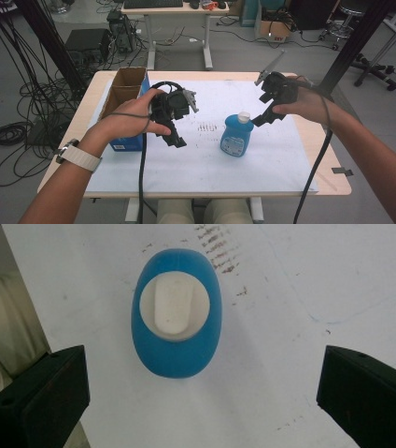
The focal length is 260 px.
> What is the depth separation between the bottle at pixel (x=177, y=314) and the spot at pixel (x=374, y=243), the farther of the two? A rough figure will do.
By about 23 centimetres.
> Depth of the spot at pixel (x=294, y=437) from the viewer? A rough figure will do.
Approximately 30 centimetres.
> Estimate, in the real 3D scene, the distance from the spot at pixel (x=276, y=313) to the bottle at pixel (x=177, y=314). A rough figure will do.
Looks like 24 centimetres.
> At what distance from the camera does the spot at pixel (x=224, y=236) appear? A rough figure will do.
About 33 centimetres.
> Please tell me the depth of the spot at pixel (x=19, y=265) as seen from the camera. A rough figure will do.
About 31 centimetres from the camera.
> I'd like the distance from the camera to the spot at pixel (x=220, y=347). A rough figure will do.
31 centimetres or so.
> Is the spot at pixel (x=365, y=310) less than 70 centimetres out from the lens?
Yep.
